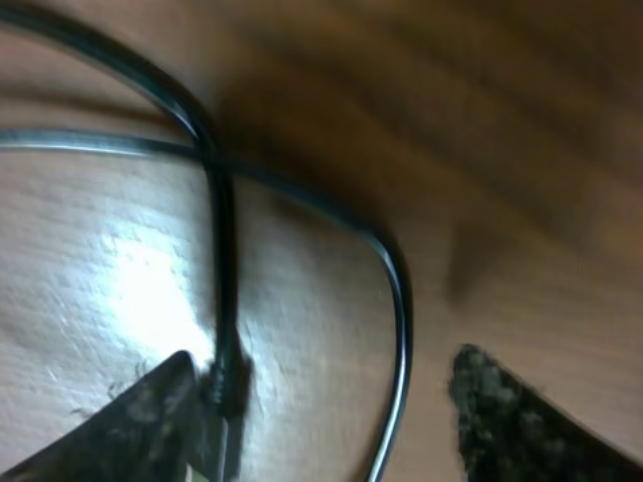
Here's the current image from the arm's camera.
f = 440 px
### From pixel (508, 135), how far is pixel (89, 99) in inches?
3.6 inches

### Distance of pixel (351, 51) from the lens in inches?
3.6 inches

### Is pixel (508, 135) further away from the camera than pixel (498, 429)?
yes

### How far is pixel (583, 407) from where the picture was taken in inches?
5.1 inches

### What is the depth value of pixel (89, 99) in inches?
3.5 inches

